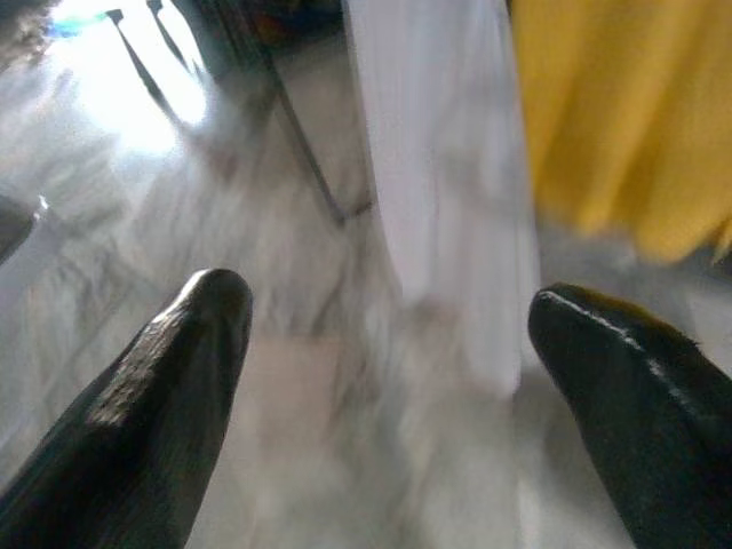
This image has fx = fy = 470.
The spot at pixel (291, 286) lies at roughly 984 mm from the camera.
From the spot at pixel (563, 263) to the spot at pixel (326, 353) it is 490 mm.
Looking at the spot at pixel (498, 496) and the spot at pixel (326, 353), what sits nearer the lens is the spot at pixel (498, 496).
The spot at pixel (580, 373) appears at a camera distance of 86 mm.
